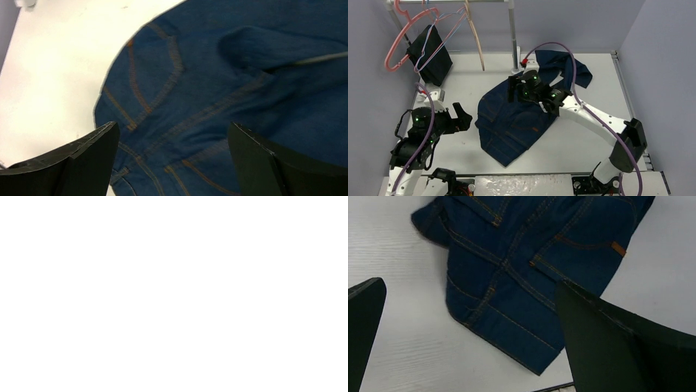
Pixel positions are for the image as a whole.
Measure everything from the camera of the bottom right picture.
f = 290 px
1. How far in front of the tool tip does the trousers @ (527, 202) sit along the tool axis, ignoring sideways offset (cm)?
20.4
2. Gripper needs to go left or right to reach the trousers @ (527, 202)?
right
